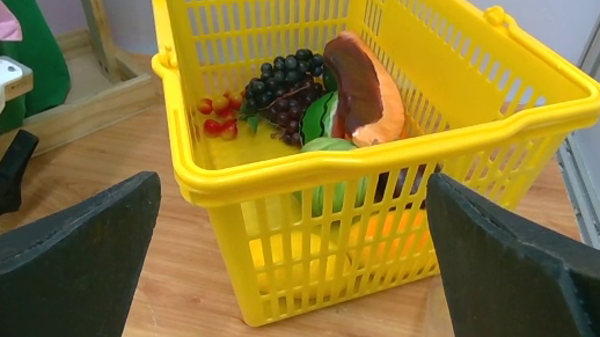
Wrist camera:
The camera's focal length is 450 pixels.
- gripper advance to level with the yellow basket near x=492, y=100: 8.8 in
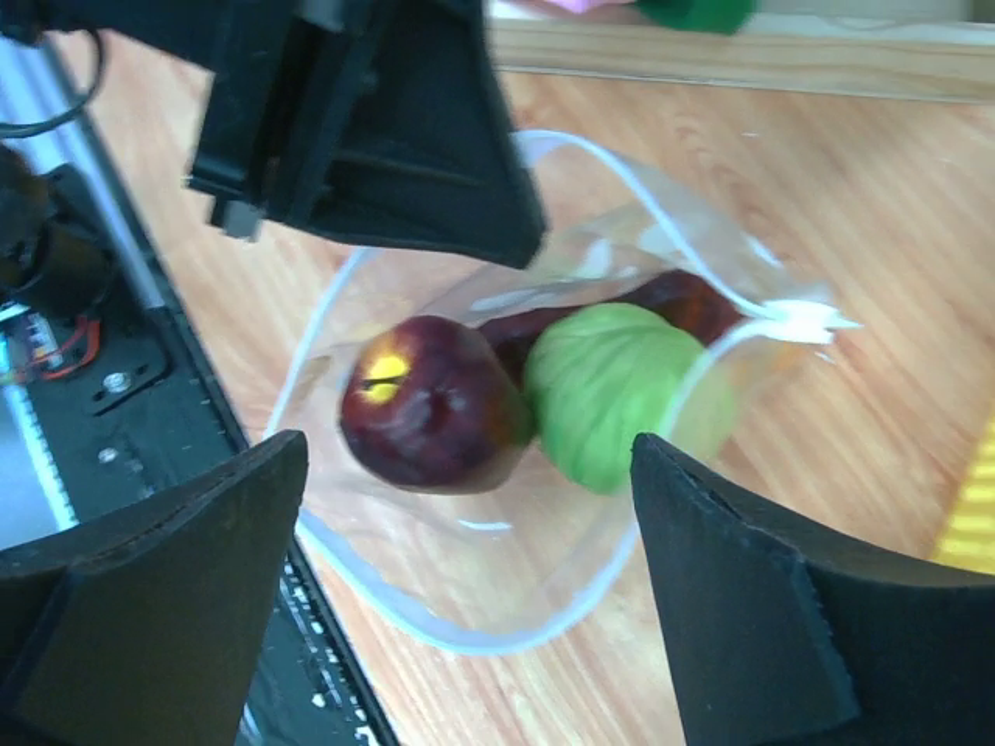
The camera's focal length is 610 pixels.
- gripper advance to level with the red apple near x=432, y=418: 2.2 in
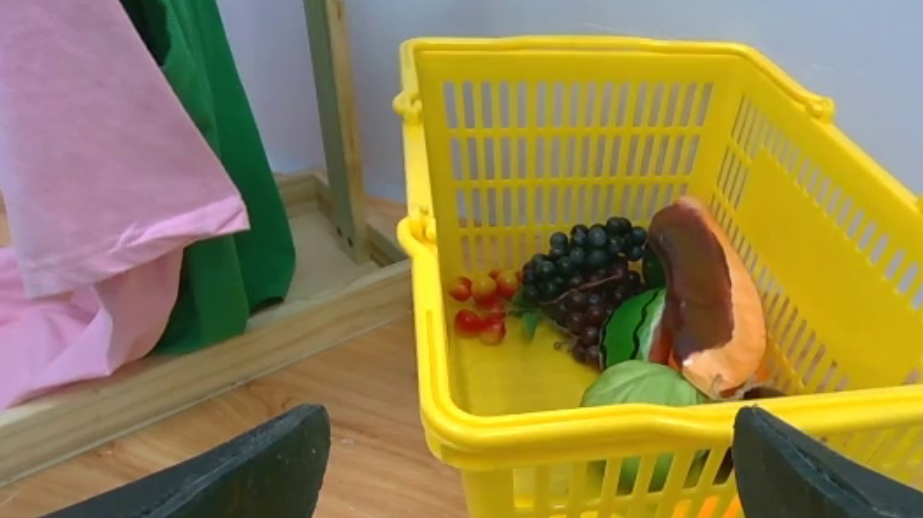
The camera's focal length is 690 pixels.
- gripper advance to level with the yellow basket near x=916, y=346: 7.3 in
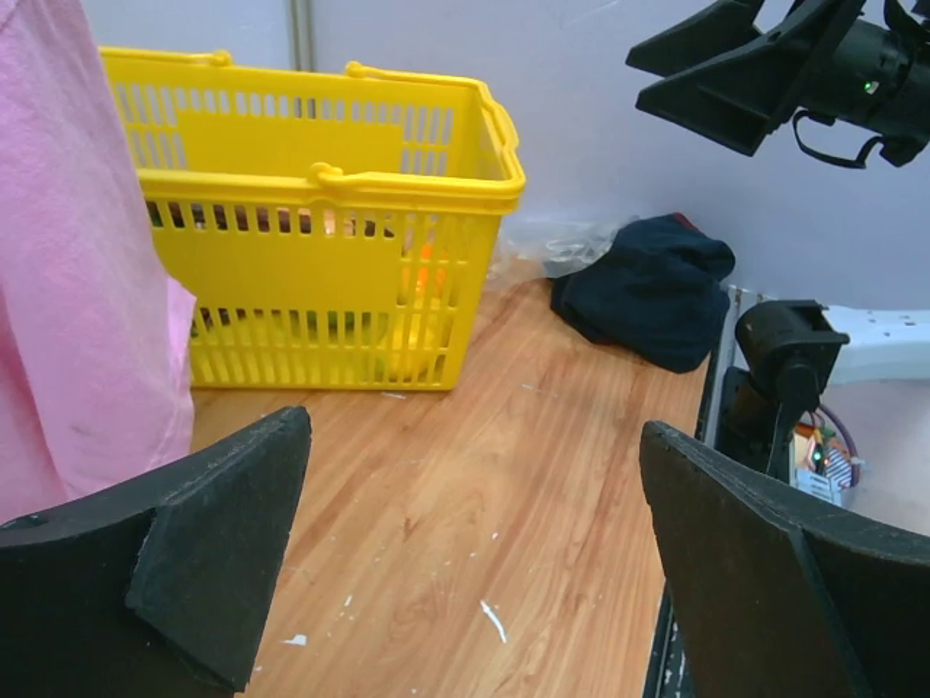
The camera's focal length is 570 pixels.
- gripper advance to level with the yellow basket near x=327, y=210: 10.6 in
